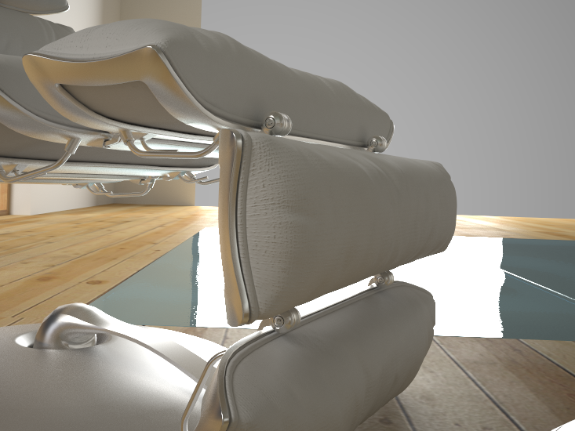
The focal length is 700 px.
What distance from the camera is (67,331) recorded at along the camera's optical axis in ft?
2.67

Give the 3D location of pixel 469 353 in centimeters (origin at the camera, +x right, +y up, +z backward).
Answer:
(29, -22, -114)

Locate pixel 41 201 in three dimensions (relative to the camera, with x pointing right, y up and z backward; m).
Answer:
(-1.55, 0.09, -4.36)

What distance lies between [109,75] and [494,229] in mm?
4194

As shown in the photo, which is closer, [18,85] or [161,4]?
[18,85]

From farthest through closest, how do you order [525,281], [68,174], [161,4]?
[161,4] > [525,281] > [68,174]

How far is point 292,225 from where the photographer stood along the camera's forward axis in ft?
1.44

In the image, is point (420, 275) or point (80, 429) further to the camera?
point (420, 275)

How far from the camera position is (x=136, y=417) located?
0.68 m

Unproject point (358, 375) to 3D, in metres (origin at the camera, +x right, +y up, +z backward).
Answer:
(0.06, -0.14, -0.63)

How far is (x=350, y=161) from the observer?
53cm

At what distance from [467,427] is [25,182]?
0.61 meters

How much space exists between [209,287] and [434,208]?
3.38ft

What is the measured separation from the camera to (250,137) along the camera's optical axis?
43 centimetres

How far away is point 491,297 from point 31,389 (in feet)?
4.14

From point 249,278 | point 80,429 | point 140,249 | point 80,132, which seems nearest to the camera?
point 249,278

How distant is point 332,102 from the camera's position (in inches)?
29.4

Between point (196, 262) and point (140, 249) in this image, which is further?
point (140, 249)

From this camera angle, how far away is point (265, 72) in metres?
0.60

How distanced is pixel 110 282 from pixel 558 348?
40.7 inches

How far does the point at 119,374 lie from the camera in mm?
749

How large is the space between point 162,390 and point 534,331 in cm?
84

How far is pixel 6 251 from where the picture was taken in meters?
2.29
